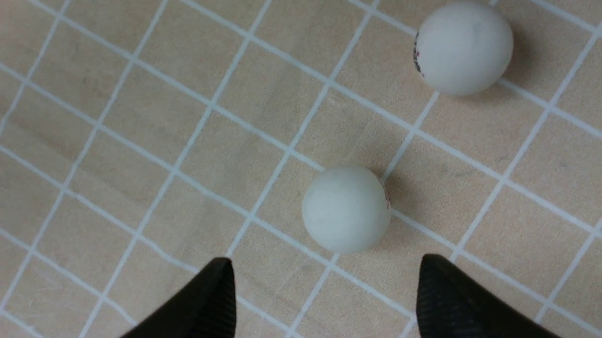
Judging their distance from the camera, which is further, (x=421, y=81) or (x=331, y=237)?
(x=421, y=81)

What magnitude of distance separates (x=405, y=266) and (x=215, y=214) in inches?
3.90

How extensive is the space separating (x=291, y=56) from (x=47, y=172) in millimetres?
144

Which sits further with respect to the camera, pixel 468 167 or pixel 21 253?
pixel 21 253

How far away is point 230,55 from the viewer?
21.6 cm

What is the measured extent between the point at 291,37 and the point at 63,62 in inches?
4.80

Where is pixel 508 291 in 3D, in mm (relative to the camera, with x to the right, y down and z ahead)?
(95, 55, 205)

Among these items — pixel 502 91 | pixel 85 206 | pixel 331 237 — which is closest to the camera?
pixel 331 237

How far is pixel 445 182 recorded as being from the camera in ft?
0.68

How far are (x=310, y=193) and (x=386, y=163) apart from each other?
46 millimetres

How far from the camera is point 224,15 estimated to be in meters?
0.21

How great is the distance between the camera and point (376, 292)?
0.694 feet

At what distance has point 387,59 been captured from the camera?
0.679 feet

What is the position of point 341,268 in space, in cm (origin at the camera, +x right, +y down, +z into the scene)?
(1.6, 4.6, 21.3)

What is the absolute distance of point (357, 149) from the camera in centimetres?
21.0

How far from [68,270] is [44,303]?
24mm

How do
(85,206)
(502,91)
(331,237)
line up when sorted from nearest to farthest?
1. (331,237)
2. (502,91)
3. (85,206)

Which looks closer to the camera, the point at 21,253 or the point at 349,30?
the point at 349,30

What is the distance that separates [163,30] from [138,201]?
89 mm

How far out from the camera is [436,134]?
0.675 feet

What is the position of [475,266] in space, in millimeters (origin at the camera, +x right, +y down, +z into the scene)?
(80, 43, 206)

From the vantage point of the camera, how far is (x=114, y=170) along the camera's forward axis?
0.736 feet

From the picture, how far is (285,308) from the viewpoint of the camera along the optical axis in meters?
0.22
